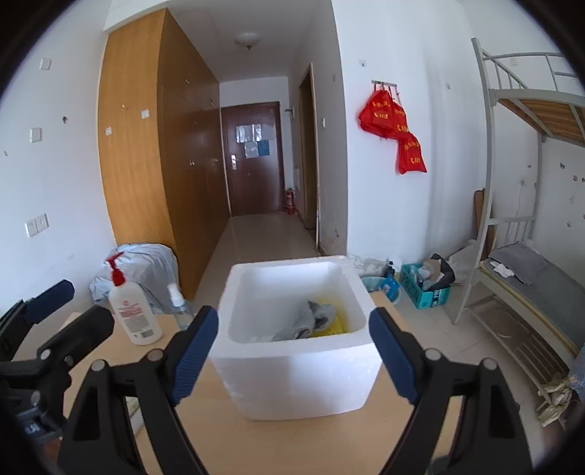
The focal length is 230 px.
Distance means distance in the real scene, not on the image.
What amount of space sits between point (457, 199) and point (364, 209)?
954mm

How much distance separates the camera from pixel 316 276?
335 mm

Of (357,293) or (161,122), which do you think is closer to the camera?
(357,293)

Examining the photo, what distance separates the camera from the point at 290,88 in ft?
9.78

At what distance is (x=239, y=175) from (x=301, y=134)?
1.54m

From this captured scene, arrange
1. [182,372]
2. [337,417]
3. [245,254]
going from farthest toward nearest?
[245,254]
[337,417]
[182,372]

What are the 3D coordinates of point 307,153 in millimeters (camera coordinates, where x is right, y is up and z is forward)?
(172, 1162, 2570)

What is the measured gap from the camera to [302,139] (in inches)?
101.89

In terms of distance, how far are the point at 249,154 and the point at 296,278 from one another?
3.77 metres

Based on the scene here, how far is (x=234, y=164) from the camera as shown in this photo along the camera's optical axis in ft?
11.97

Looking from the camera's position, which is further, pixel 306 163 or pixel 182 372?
pixel 306 163

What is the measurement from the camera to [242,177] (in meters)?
3.75

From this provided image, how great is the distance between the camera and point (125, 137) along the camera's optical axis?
1138 mm

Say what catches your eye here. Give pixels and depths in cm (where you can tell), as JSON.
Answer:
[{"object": "table", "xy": [292, 445]}, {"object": "foam box", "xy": [296, 380], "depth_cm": 19.4}, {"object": "bunk bed", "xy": [527, 277]}, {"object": "grey cloth", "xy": [311, 320], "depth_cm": 29.9}, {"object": "lotion bottle", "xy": [130, 307], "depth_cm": 33.0}, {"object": "clear spray bottle", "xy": [181, 307]}]

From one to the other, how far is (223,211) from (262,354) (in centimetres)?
352.4

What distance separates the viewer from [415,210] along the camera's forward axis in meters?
1.54

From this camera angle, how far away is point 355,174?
1.39 m

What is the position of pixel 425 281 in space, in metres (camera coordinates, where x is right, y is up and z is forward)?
(1.016, -0.253, 1.492)
